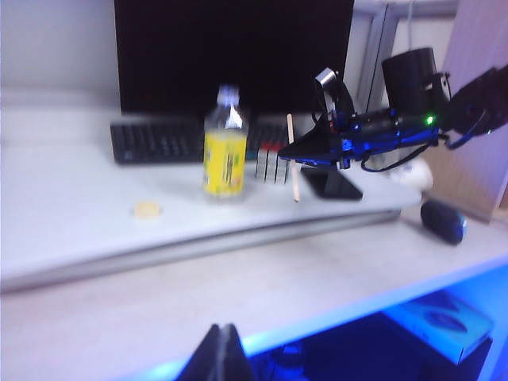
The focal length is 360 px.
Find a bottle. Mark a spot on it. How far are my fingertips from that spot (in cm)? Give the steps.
Where the fingertips would meet: at (225, 335), depth ≈ 9.5 cm
Bottle: at (226, 127), depth ≈ 51.5 cm
Forward = object depth − fingertip depth = 51.5 − 9.5 = 42.0 cm
Right of the fingertips ≈ -4.0 cm
Down from the fingertips ≈ -13.0 cm
Straight-line distance = √(forward² + right² + down²) = √(42.0² + (-4.0)² + (-13.0)²) = 44.1 cm
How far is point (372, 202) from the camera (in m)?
0.637
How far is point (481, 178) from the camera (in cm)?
74.8
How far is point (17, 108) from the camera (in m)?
0.729
